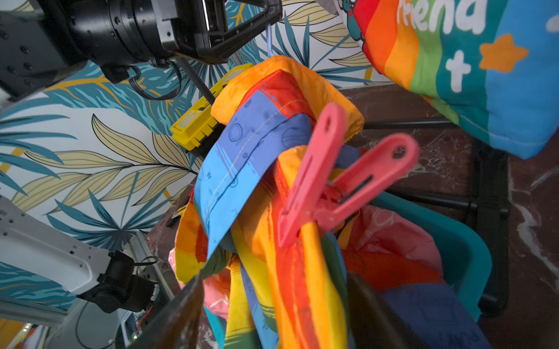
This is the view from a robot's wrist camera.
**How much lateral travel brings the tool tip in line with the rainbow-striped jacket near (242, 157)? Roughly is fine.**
1 inch to the left

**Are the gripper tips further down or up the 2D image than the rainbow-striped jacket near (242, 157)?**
down

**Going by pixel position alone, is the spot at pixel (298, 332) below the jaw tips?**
yes

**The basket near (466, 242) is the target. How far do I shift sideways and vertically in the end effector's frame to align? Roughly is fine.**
right 7 inches; down 2 inches

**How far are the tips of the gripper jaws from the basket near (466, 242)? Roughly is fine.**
about 8 inches

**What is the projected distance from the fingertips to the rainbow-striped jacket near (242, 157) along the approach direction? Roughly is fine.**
about 3 inches

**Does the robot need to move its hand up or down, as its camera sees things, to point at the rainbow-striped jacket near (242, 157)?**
up

